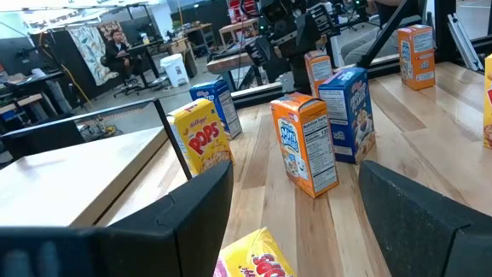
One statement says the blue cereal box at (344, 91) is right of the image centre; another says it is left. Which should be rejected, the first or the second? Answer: the second
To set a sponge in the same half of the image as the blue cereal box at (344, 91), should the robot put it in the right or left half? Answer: right
